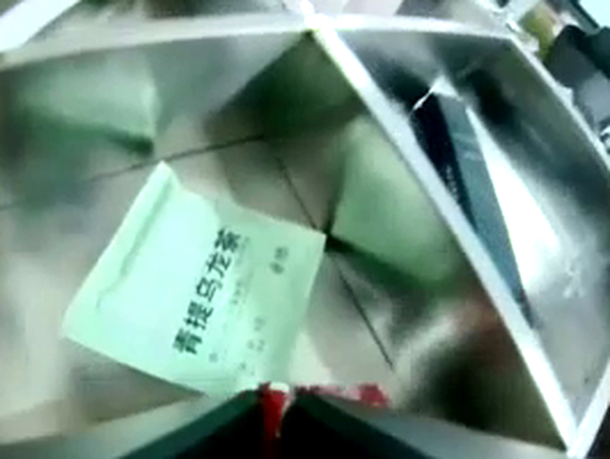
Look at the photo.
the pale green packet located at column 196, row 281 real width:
90 mm
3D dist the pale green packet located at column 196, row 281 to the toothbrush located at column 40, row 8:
191 mm
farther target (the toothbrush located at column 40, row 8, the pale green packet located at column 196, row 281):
The toothbrush
